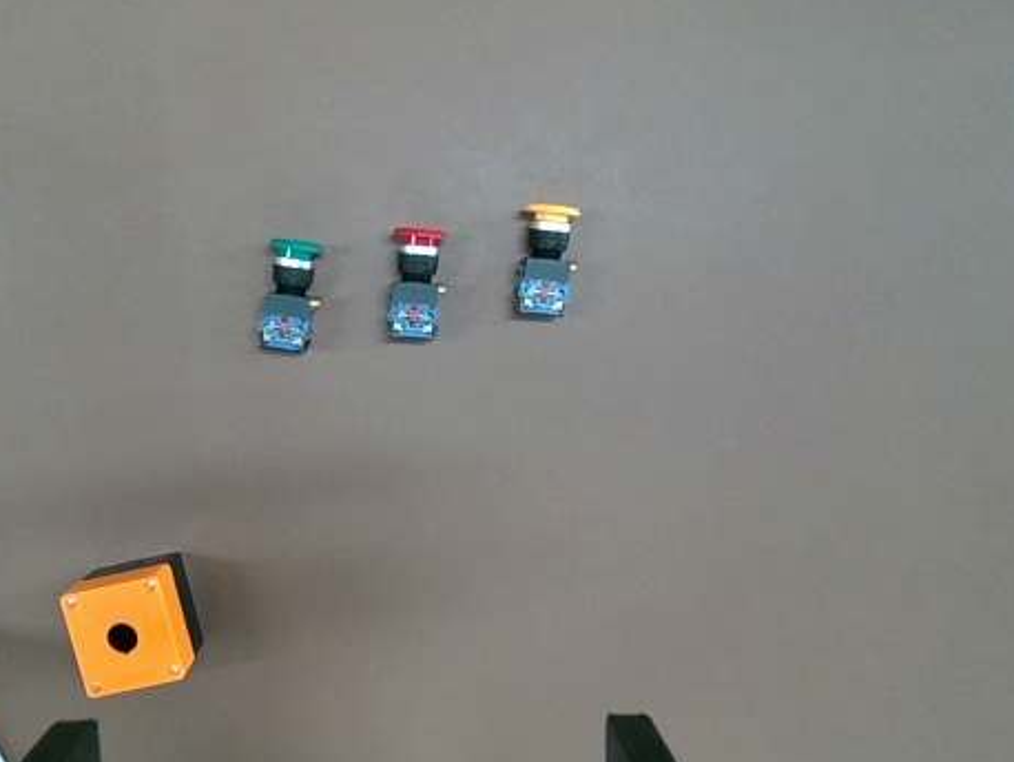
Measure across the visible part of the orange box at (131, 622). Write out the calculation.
Actual size: about 8.9 cm
Endpoints: (117, 566), (148, 686)
Size in pixels = sqrt((148 - 117)^2 + (686 - 566)^2) = 124 px
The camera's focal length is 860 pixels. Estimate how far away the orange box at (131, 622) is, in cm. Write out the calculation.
Depth = focal length * actual size / size in pixels = 860 * 8.9 / 124 = 61.7 cm
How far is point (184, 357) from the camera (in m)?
0.637
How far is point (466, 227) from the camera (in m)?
0.626
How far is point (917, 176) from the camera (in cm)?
62.2
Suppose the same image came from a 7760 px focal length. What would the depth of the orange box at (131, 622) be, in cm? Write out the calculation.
Depth = focal length * actual size / size in pixels = 7760 * 8.9 / 124 = 557.0 cm
